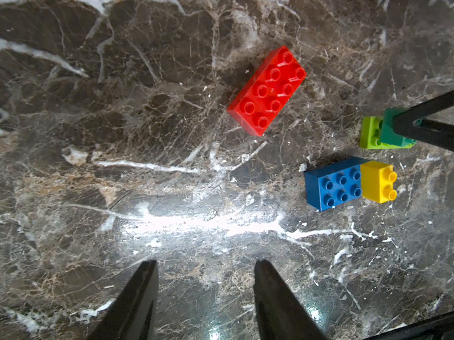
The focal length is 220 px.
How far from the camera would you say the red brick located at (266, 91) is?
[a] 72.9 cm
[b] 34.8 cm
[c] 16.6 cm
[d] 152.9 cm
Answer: c
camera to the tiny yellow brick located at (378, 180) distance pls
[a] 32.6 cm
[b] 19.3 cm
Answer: b
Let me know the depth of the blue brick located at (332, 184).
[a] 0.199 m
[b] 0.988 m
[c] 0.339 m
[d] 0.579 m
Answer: a
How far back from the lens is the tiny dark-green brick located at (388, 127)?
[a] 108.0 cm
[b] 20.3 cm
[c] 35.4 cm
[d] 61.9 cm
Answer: b
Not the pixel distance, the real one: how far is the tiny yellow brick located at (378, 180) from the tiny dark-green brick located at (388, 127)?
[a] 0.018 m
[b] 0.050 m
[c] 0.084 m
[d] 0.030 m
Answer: b
